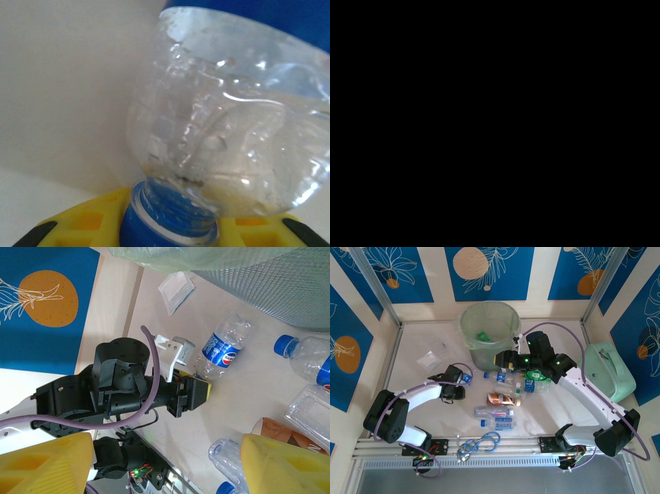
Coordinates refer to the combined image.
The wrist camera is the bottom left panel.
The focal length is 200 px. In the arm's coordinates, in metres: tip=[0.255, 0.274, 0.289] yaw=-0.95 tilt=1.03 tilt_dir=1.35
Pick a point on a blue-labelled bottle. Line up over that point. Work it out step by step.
Blue-labelled bottle: at (222, 350)
Spot straight below the gripper: (305, 427)
Gap right in the picture ≈ -0.106 m
Gap up in the picture ≈ 0.121 m
Picture right, in the arm's axes = (cos(yaw), sin(yaw)) = (cos(-0.95), sin(-0.95)) = (0.582, -0.813)
Picture up, in the arm's axes = (-sin(yaw), cos(yaw)) = (0.813, 0.582)
Move = gap right · picture right + gap up · picture up = -0.106 · (0.582, -0.813) + 0.121 · (0.813, 0.582) = (0.037, 0.157) m
Target = tip + move = (0.255, 0.274) + (0.037, 0.157) = (0.292, 0.431) m
Length of the move = √(0.037² + 0.157²) = 0.161 m
Lined up before moving (within 0.02 m)? 0.161 ≥ 0.02, so no
